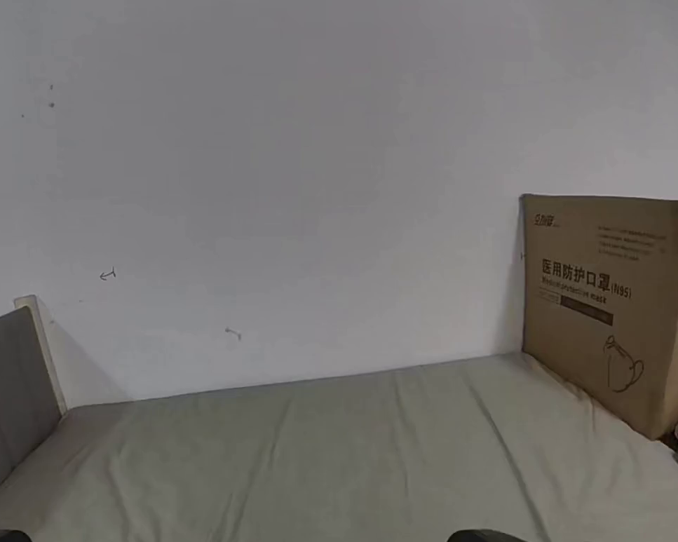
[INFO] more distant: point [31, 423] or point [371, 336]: point [371, 336]
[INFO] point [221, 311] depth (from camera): 106.9 centimeters
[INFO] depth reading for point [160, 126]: 98.0 centimeters
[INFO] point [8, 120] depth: 87.6 centimeters
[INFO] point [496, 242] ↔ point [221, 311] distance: 84.6 centimeters
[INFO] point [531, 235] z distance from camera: 120.0 centimeters
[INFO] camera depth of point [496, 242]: 119.7 centimeters
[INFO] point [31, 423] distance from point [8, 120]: 91.9 centimeters
